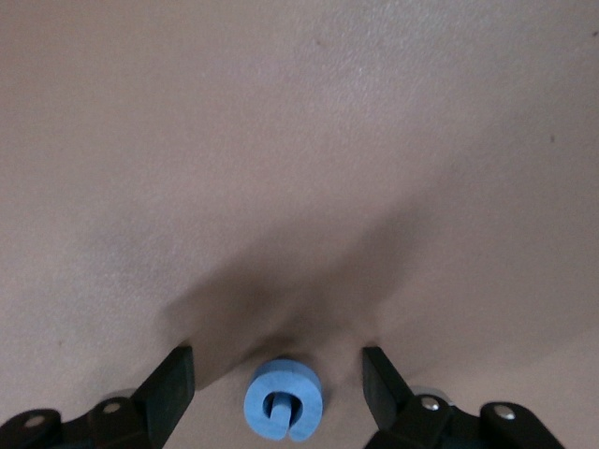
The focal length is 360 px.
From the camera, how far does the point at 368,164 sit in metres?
0.133

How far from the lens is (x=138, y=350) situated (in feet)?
0.489

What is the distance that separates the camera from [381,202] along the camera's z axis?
0.444 feet

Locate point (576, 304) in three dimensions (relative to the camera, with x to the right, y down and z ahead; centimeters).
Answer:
(10.7, 3.1, 14.0)

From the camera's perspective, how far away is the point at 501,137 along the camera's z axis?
13.0 cm

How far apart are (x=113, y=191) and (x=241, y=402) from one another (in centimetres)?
10.0

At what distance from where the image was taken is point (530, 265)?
138mm

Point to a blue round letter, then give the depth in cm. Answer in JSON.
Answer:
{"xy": [284, 399], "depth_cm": 14.3}

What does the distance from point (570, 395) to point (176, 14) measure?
21.1cm

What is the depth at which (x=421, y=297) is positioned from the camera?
0.141 m

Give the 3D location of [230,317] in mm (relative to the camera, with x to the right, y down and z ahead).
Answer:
(-28, 37, 145)

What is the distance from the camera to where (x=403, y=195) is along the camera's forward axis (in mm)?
135

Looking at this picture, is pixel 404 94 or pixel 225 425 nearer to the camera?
pixel 404 94

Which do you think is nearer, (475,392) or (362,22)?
(362,22)

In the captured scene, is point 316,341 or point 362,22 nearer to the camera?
point 362,22

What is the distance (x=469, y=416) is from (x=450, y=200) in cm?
7.2

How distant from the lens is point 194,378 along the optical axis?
5.97 inches

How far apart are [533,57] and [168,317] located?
16.6 centimetres
